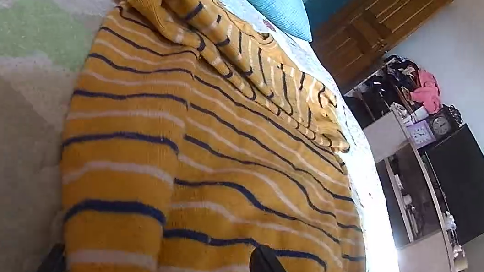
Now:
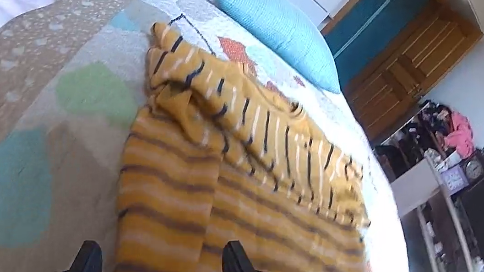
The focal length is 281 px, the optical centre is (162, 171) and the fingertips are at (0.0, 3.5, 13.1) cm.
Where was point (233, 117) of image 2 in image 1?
[208, 17]
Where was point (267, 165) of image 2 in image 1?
[244, 69]
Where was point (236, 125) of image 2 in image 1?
[212, 24]
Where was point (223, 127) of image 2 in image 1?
[197, 29]
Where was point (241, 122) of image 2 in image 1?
[216, 23]
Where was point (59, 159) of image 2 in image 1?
out of view
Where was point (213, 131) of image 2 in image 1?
[187, 31]
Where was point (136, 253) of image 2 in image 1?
[95, 190]
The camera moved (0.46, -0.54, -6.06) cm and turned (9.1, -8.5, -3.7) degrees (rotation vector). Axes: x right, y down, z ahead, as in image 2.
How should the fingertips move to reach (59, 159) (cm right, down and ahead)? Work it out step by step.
Match in image 1: out of view, so can't triangulate
Estimated depth ≈ 19.5 cm
Right of the camera ≈ -7.5 cm
Down from the camera ≈ -0.9 cm
Offset = (right, down, depth) − fingertips = (-7.5, -0.9, 19.5) − (0.0, 3.5, 13.1) = (-7.5, -4.4, 6.4) cm
Would closing now pinch that exact spot? no
